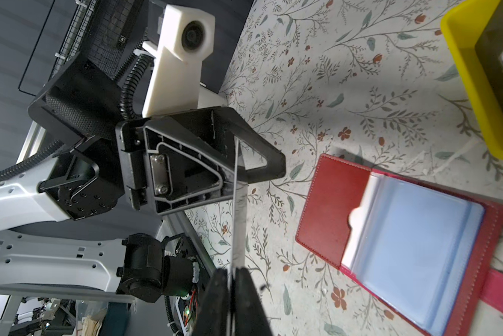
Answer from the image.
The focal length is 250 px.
(1) please estimate depth for the red card holder at x=340, y=177
In cm, please. No need to be exact. Just the number.
Solution: 28
(2) alignment move for the yellow tray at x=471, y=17, in cm? No need to be exact. Just the number. Use signs: + is right and up.
Solution: 19, 8
(3) How far should you strafe to line up with the red card holder at x=340, y=177, in cm? No need to be exact. Just the number. Use signs: + is right.
Solution: 12
(4) Along the gripper's axis, how far is the yellow tray ahead of the jaws, in cm? No need to be exact. Just the number.
Solution: 16
